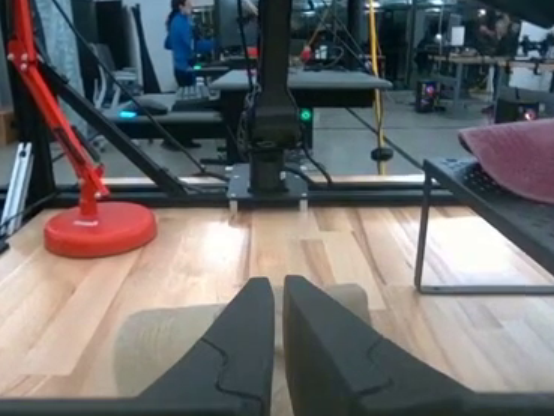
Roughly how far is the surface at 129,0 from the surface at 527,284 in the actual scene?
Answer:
496.0 centimetres
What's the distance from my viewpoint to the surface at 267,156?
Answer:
75.6 centimetres
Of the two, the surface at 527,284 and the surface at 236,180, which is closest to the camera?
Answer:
The surface at 527,284
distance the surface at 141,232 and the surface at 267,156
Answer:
23.8 centimetres
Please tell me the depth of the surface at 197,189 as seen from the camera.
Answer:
78.1 centimetres
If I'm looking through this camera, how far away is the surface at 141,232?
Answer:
61.8 centimetres
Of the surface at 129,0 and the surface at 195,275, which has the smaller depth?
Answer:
The surface at 195,275
